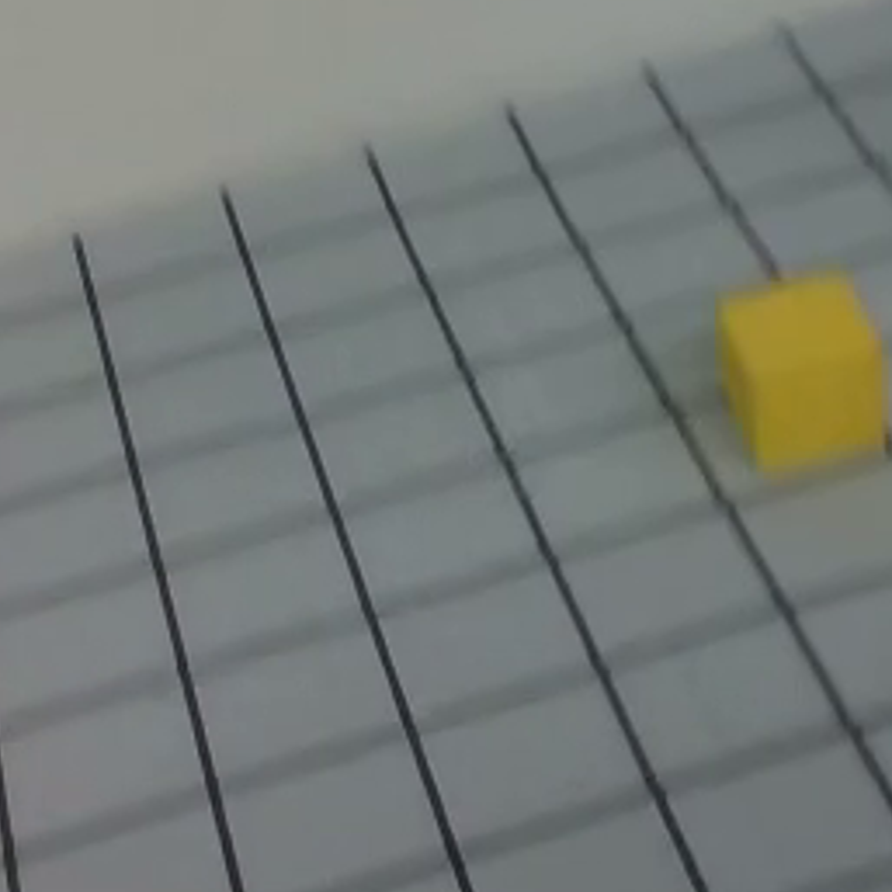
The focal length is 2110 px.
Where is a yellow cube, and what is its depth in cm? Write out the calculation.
Pixel: (800, 341)
Edge pixels: (782, 281), (827, 460)
Span in pixels = √((827 - 782)² + (460 - 281)²) = 185 px
True span ≈ 5.3 cm
Depth = focal length × true span / span in pixels = 2110 × 5.3 / 185 = 60.4 cm
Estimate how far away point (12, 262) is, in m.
0.731
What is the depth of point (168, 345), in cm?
68.6
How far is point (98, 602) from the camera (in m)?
0.600
